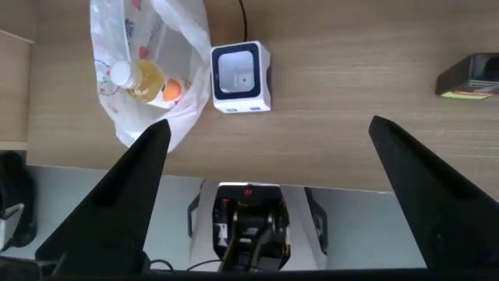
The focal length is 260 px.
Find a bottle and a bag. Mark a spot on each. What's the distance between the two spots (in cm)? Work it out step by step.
Bottle: pixel (154, 88), depth ≈ 40.9 cm
Bag: pixel (150, 30), depth ≈ 55.3 cm
Gap in the image plane ≈ 16.9 cm
Depth gap = 55.3 − 40.9 = 14.4 cm
Distance = √(gap in the image plane² + depth gap²) = √(16.9² + 14.4²) = 22.2 cm
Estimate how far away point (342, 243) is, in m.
1.159
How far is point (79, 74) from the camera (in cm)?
62.9
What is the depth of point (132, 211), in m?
0.085
